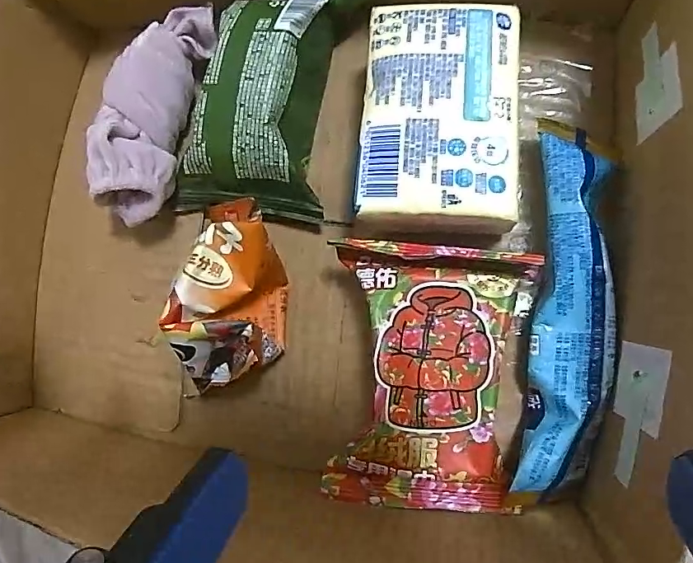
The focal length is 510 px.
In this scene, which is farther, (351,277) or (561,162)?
(351,277)

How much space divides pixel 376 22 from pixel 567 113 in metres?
0.088

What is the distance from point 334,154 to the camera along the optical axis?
0.707 feet

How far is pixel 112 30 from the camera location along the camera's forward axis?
0.242 m

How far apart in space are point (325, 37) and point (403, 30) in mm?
47

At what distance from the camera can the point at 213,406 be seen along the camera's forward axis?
215 millimetres

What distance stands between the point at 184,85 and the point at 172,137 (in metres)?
0.024

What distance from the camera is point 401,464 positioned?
168 millimetres

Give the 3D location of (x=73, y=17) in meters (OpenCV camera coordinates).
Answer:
(-0.160, -0.143, 0.226)

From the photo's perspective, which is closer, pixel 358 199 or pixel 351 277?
pixel 358 199

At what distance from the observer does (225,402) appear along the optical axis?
0.214 metres

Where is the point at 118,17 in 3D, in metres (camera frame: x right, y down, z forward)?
(-0.131, -0.140, 0.229)

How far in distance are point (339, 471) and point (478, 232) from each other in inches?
3.90

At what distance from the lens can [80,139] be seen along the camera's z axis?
9.56 inches

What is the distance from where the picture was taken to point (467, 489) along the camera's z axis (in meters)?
0.165

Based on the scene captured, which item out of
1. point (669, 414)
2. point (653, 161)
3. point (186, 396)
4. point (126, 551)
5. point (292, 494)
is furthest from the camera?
point (186, 396)

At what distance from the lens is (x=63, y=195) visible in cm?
24.2

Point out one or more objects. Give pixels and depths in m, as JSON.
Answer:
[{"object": "red packet", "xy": [439, 370], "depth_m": 0.170}, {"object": "lilac cloth", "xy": [151, 119], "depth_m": 0.198}, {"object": "orange snack bag", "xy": [221, 296], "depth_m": 0.181}, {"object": "green bag", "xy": [258, 110], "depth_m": 0.183}, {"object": "blue packet", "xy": [571, 316], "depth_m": 0.168}, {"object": "yellow-blue tissue pack", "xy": [439, 123], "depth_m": 0.159}]
